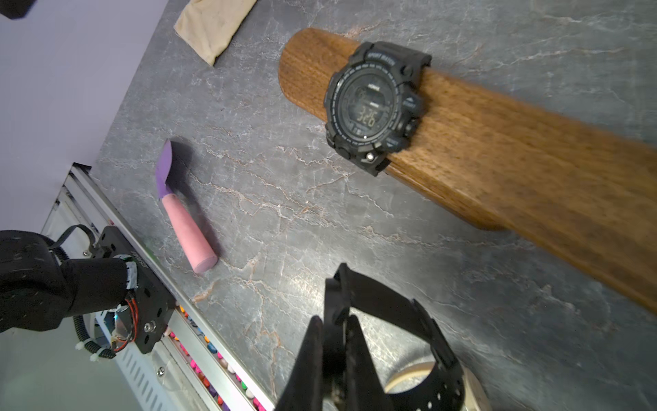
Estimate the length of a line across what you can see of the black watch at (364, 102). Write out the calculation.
Real size ~ 5.1 cm
Opposite edges: (327, 89), (418, 121)
Size in pixels = sqrt((418 - 327)**2 + (121 - 89)**2) = 96 px
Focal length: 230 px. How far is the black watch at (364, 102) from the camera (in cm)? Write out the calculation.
Distance from the camera = focal length * real size / size in pixels = 230 * 5.1 / 96 = 12.2 cm
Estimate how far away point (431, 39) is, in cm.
21.6
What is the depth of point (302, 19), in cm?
28.7
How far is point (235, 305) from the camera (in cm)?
24.9
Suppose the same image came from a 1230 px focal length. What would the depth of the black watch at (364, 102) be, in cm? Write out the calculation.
Distance from the camera = focal length * real size / size in pixels = 1230 * 5.1 / 96 = 65.3 cm
